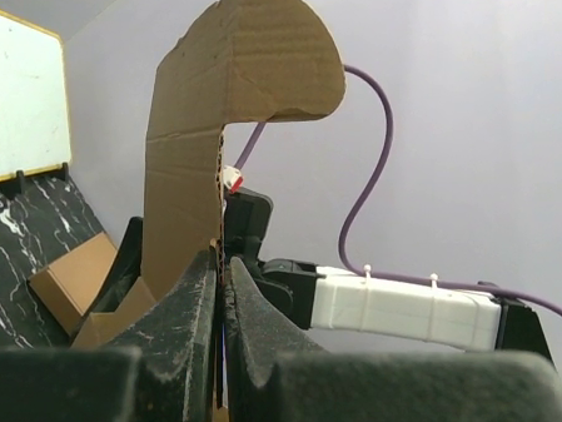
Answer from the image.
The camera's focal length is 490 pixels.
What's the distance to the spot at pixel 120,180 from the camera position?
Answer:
About 863 mm from the camera.
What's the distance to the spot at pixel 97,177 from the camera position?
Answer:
About 868 mm from the camera.
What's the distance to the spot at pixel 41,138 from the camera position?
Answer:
About 684 mm from the camera.
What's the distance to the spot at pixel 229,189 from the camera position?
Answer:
About 496 mm from the camera.
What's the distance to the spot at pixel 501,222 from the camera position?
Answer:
About 793 mm from the camera.
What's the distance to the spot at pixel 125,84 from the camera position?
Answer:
About 863 mm from the camera.
